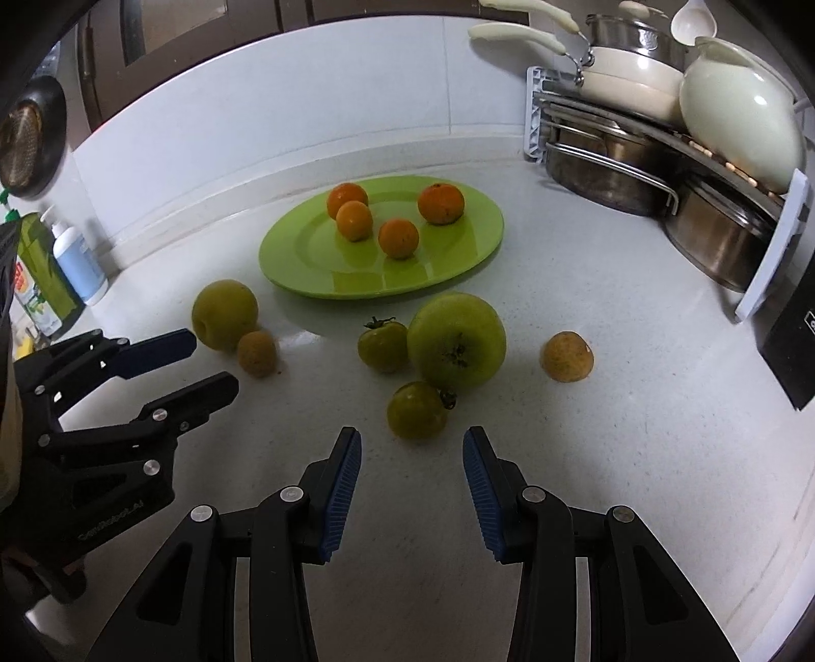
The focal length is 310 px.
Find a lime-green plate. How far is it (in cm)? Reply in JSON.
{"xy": [304, 256], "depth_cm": 25.3}
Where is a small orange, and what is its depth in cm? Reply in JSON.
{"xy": [397, 238], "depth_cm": 22.6}
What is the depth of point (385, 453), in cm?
14.8
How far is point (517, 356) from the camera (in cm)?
17.9
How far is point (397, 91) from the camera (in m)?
0.32
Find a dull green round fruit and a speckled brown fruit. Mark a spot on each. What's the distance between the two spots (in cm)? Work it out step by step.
Dull green round fruit: at (457, 336), depth ≈ 13.8 cm
Speckled brown fruit: at (567, 359), depth ≈ 15.1 cm
Offset across the image ≈ 6.2 cm
Depth offset = 15.1 - 13.8 = 1.3 cm
Total distance = sqrt(offset across the image^2 + depth offset^2) = sqrt(6.2^2 + 1.3^2) = 6.3 cm
